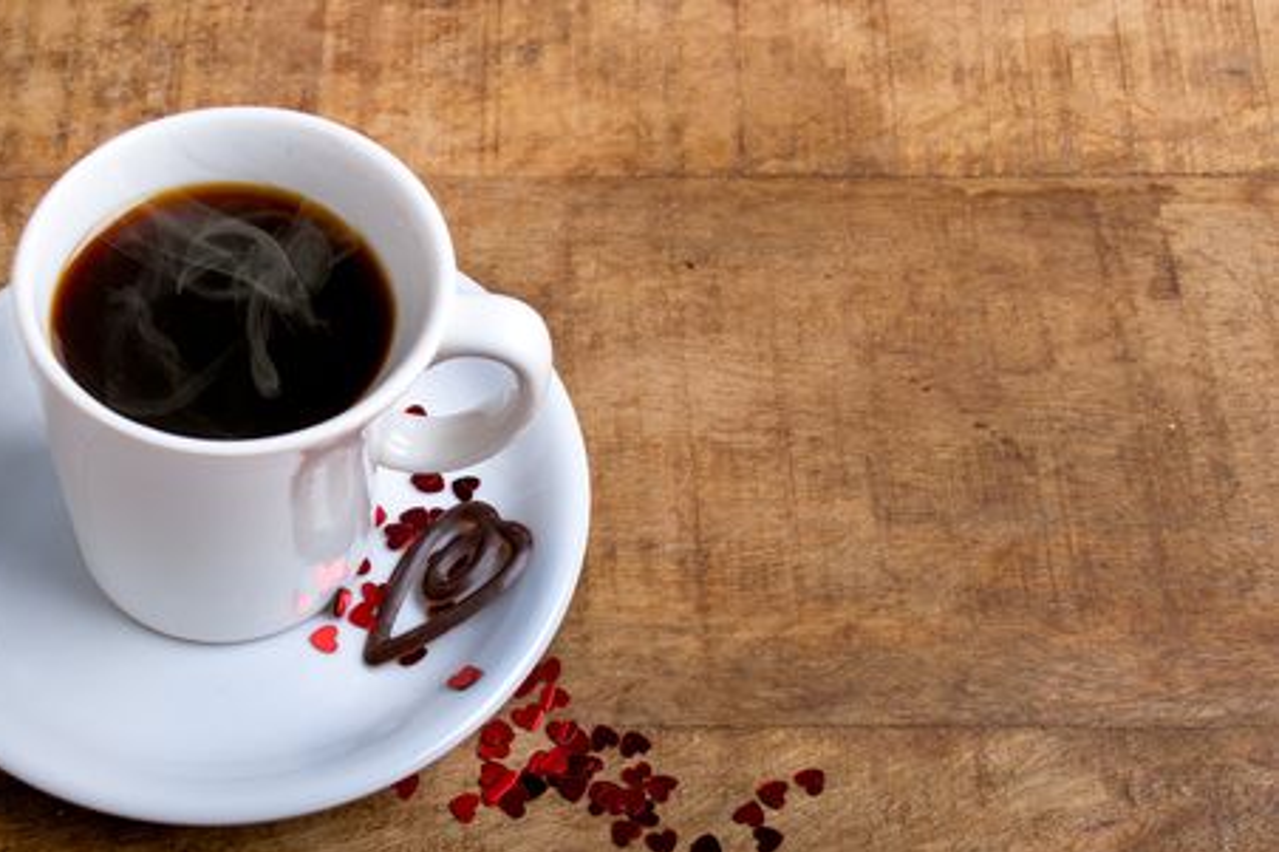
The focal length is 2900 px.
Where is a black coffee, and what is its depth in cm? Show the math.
Location: (224, 312)
Edge pixels: (55, 315), (394, 312)
Size in the image = √((394 − 55)² + (315 − 312)²) = 339 px
Actual size ≈ 6.4 cm
Distance = focal length × actual size / size in the image = 2900 × 6.4 / 339 = 54.7 cm
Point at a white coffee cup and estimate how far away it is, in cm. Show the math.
Location: (295, 482)
Edge pixels: (182, 635), (340, 125)
Size in the image = √((340 − 182)² + (635 − 125)²) = 534 px
Actual size ≈ 10.1 cm
Distance = focal length × actual size / size in the image = 2900 × 10.1 / 534 = 54.9 cm
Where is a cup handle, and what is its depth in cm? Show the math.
Location: (488, 417)
Edge pixels: (408, 471), (536, 312)
Size in the image = √((536 − 408)² + (471 − 312)²) = 204 px
Actual size ≈ 3.9 cm
Distance = focal length × actual size / size in the image = 2900 × 3.9 / 204 = 55.4 cm
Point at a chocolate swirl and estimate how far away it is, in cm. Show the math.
Location: (451, 576)
Edge pixels: (366, 655), (513, 522)
Size in the image = √((513 − 366)² + (655 − 522)²) = 198 px
Actual size ≈ 4.1 cm
Distance = focal length × actual size / size in the image = 2900 × 4.1 / 198 = 60.1 cm
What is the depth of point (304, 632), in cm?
59.0
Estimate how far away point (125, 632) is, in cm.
58.6
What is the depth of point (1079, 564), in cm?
63.5
